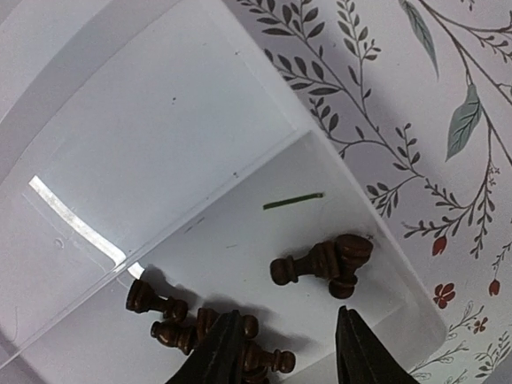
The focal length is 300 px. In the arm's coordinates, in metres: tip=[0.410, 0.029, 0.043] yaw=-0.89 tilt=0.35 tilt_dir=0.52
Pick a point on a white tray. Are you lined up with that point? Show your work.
White tray: at (174, 132)
Going straight down, the gripper lands at: (283, 289)
Gap right in the picture ≈ -0.043 m
Gap up in the picture ≈ 0.067 m
Picture right, in the arm's axes = (cos(yaw), sin(yaw)) = (cos(-0.89), sin(-0.89)) = (0.629, -0.777)
Picture up, in the arm's axes = (-sin(yaw), cos(yaw)) = (0.777, 0.629)
Move = gap right * picture right + gap up * picture up = -0.043 * (0.629, -0.777) + 0.067 * (0.777, 0.629) = (0.025, 0.076) m
New position = tip + move = (0.410, 0.029) + (0.025, 0.076) = (0.435, 0.105) m
Distance to move = sqrt(0.025^2 + 0.076^2) = 0.080 m
Lined up (within 0.02 m)? 0.080 >= 0.02, so no
